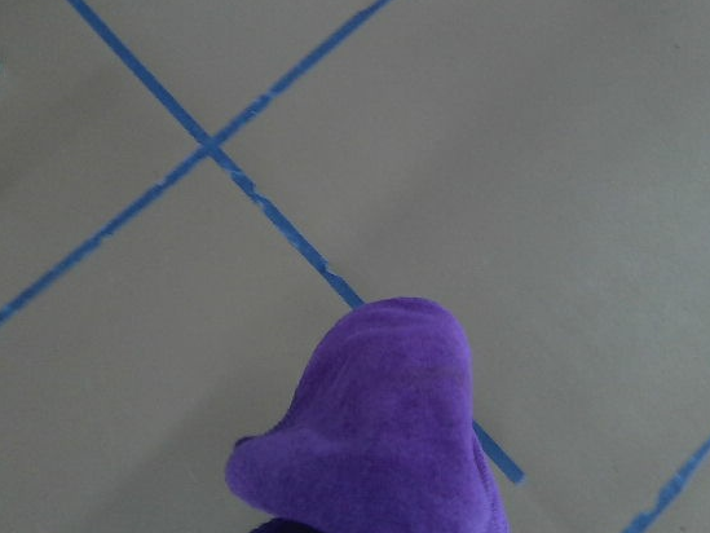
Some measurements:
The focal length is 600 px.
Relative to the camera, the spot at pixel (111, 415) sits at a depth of forty centimetres.
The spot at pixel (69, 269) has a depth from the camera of forty-two centimetres.
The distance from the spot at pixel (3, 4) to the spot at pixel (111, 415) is thirty-two centimetres.
